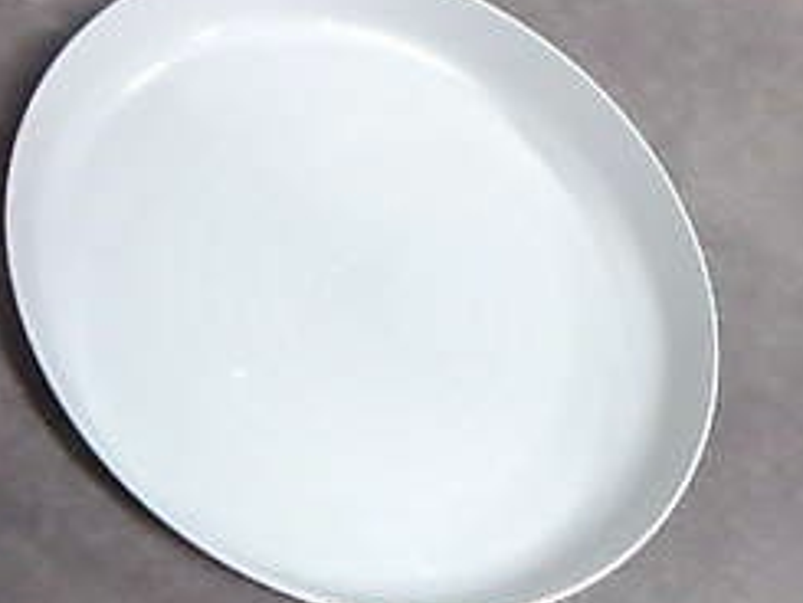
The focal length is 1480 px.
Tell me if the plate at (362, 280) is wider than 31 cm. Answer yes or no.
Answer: No
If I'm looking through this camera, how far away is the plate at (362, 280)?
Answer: 15 in
